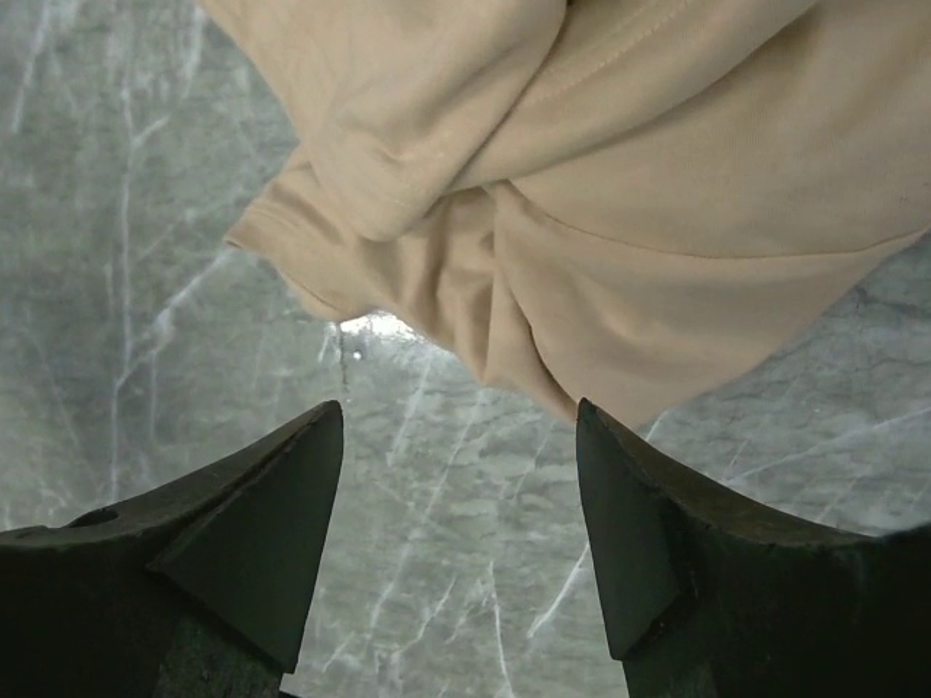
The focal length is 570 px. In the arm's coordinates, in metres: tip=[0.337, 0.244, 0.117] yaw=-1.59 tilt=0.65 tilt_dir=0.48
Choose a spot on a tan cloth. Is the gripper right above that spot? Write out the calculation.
Tan cloth: at (608, 197)
Going straight down, the gripper lands at: (526, 343)
Offset right in the image ≈ 0.027 m
Offset up in the image ≈ 0.053 m
Image right, in the arm's axes = (cos(yaw), sin(yaw)) = (cos(-1.59), sin(-1.59)) = (-0.019, -1.000)
Image up, in the arm's axes = (-sin(yaw), cos(yaw)) = (1.000, -0.019)
Move = offset right * image right + offset up * image up = 0.027 * (-0.019, -1.000) + 0.053 * (1.000, -0.019) = (0.052, -0.028) m
Goal = tip + move = (0.337, 0.244) + (0.052, -0.028) = (0.389, 0.216) m
Distance to move = sqrt(0.052^2 + (-0.028)^2) = 0.059 m
Lined up (within 0.02 m)? 0.059 >= 0.02, so no
